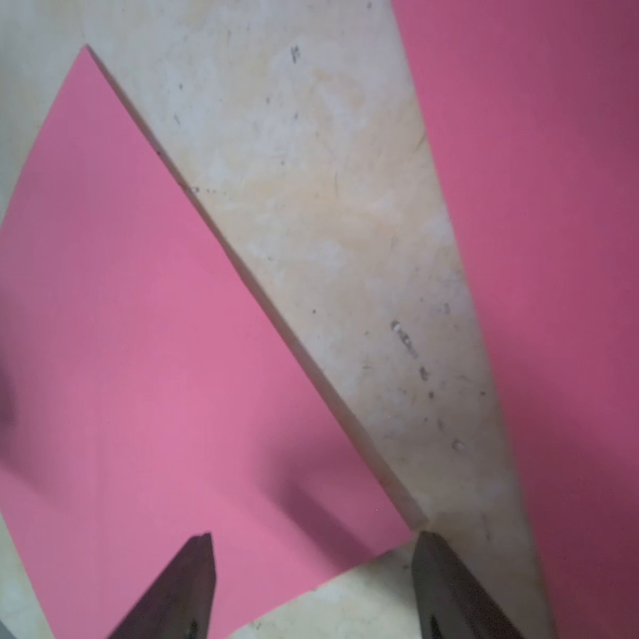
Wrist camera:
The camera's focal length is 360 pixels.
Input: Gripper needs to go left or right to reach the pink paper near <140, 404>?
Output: Left.
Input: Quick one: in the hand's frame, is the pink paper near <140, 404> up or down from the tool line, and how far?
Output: Up 0.008 m.
